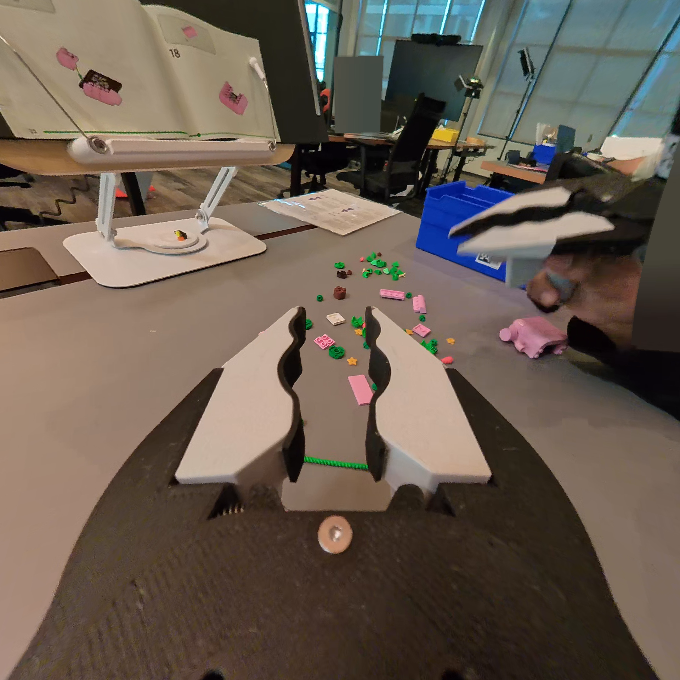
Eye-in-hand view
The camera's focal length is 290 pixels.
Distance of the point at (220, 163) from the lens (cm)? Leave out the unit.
33
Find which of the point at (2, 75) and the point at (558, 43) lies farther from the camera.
point at (558, 43)
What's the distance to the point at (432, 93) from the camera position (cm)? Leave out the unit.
461
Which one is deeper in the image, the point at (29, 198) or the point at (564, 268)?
point at (29, 198)
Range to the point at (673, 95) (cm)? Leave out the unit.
416
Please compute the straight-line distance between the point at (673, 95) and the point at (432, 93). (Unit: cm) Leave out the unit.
342
